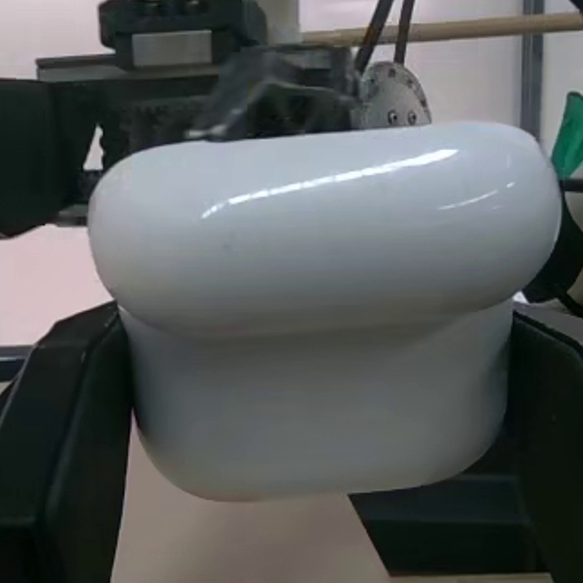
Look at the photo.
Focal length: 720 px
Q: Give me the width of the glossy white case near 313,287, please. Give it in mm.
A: 46 millimetres
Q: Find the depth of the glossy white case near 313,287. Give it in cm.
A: 7.6 centimetres
